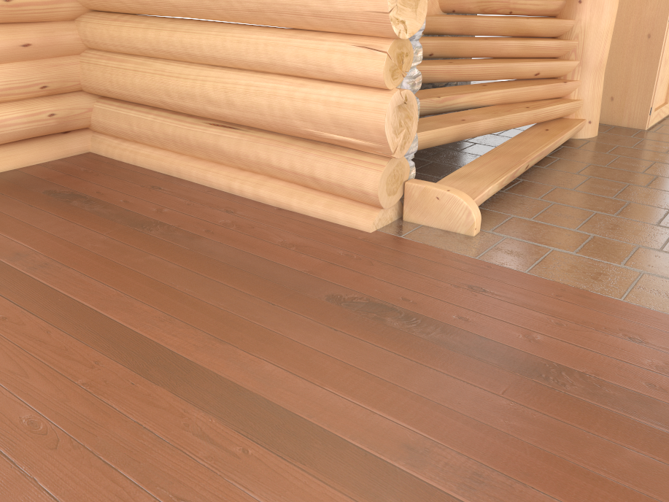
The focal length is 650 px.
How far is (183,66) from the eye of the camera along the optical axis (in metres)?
4.87

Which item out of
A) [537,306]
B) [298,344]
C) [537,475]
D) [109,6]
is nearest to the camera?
[537,475]

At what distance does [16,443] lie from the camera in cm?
229

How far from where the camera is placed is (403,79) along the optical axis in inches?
160

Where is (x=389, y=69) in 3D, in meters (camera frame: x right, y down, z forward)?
(0.32, -1.05, 3.75)

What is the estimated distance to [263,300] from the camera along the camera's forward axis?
3274 millimetres

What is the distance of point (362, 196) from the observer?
4.11 metres

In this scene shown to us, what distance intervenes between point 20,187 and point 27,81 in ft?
3.18

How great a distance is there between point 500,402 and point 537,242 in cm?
171

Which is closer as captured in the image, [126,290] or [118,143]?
[126,290]

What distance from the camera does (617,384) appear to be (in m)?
2.64

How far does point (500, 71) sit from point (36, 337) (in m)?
4.62

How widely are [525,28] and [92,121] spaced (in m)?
4.10

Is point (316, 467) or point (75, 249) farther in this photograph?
point (75, 249)

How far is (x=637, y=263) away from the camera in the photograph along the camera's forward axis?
3.71m

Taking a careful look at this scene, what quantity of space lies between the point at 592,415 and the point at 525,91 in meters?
4.07

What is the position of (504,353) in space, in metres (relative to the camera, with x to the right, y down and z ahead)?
(0.75, 0.45, 2.84)

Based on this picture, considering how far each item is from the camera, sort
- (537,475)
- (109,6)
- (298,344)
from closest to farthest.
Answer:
(537,475) < (298,344) < (109,6)

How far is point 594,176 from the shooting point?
5.25 meters

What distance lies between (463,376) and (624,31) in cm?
543

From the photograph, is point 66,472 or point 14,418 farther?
point 14,418

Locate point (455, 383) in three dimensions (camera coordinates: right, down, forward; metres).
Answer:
(0.49, 0.54, 2.63)

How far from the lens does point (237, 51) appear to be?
438cm
